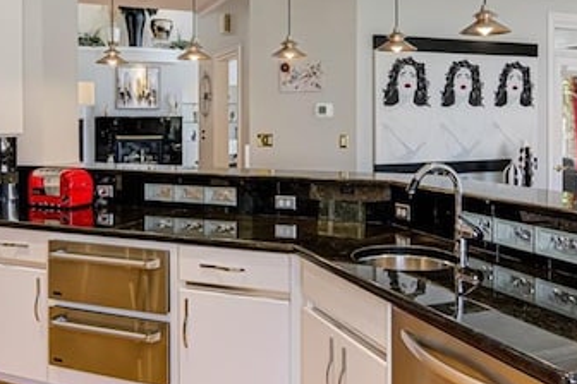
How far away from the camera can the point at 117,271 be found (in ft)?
9.12

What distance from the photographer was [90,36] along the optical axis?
385 inches

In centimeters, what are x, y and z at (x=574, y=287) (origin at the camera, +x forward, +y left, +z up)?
(192, -88, -29)

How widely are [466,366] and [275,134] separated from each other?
3681 mm

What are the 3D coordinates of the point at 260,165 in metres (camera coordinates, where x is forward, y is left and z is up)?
(5.17, 0.24, 0.24)

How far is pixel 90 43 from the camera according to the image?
9.71 m

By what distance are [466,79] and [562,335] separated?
417 cm

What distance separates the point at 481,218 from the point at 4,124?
2720 mm

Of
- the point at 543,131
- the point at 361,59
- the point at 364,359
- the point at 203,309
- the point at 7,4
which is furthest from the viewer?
the point at 543,131

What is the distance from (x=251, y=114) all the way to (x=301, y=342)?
2.95 meters

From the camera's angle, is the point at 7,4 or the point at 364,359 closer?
the point at 364,359

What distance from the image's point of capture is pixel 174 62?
10236mm

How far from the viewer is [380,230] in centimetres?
281

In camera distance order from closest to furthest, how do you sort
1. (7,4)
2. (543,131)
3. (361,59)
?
(7,4), (361,59), (543,131)

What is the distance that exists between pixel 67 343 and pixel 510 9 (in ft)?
15.5

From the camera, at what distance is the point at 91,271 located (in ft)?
9.28

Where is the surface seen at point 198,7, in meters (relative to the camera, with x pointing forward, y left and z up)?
(6.42, 0.99, 2.02)

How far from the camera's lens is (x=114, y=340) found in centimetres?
284

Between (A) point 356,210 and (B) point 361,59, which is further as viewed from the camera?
(B) point 361,59

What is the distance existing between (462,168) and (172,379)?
3.47 m

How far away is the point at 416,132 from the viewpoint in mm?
5175

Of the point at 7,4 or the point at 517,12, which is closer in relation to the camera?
the point at 7,4

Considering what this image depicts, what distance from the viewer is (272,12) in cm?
500
